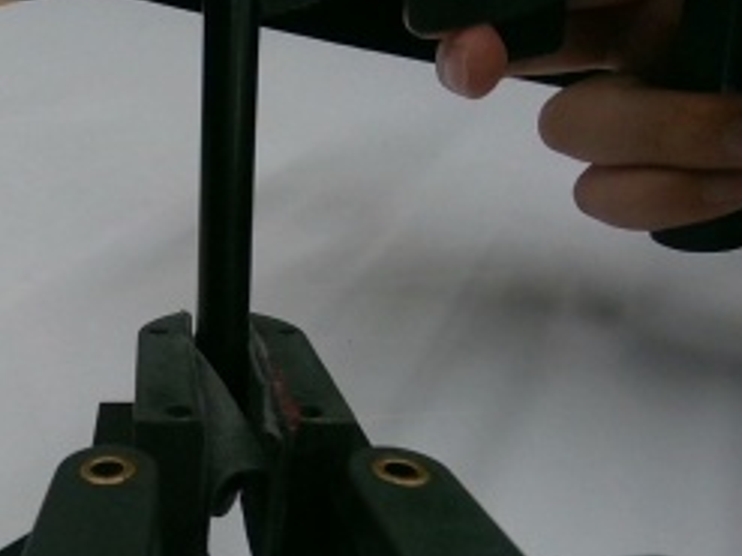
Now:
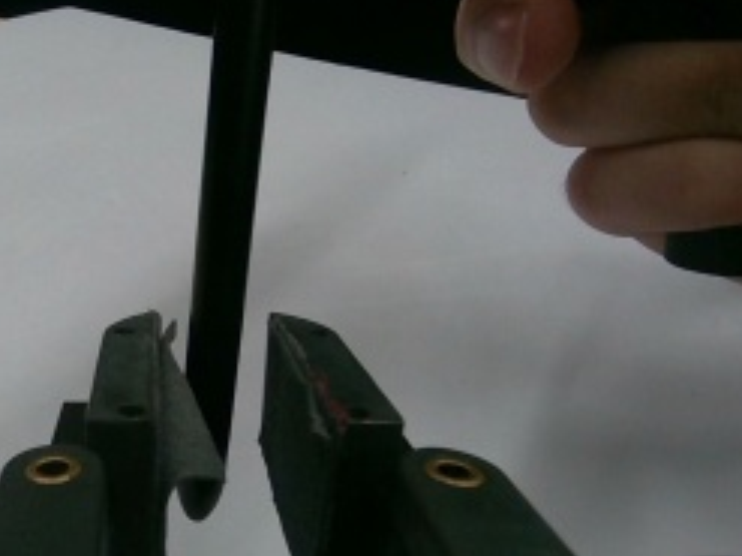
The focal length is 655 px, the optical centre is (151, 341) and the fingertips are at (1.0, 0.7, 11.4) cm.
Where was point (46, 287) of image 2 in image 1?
[70, 263]
